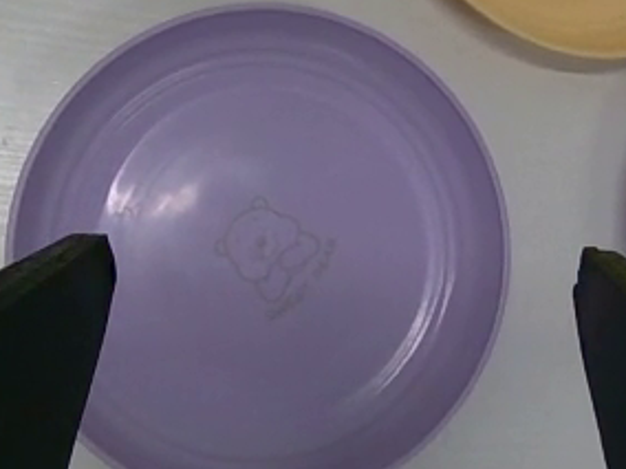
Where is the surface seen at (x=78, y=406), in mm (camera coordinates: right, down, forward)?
(-37, 27, 142)

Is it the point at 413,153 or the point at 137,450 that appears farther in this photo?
the point at 413,153

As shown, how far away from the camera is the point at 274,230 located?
367 mm

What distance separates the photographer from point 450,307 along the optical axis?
380mm

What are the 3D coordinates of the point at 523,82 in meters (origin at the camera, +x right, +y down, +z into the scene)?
(0.098, -0.070, 0.391)

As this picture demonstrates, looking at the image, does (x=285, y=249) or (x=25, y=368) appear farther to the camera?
(x=285, y=249)

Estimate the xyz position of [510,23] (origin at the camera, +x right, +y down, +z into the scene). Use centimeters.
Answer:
(8.8, -9.4, 37.5)

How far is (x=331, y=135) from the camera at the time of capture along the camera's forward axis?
0.372m

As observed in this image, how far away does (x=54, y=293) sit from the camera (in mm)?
129

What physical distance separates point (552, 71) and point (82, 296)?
30.5cm

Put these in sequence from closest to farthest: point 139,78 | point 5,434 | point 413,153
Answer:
point 5,434 → point 139,78 → point 413,153

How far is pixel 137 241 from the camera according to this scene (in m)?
0.356

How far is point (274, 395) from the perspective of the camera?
365 millimetres

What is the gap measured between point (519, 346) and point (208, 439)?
5.56 inches

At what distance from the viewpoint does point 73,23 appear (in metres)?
0.352

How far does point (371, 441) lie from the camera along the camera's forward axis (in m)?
0.364

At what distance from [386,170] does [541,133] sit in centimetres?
7.7

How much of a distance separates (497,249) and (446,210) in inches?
1.13

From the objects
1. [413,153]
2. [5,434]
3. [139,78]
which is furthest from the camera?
[413,153]

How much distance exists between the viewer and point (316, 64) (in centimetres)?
36.4

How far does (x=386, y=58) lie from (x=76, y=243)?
24.1 cm

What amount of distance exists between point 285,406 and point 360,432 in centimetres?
3.3

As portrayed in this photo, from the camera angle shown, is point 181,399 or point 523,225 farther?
point 523,225
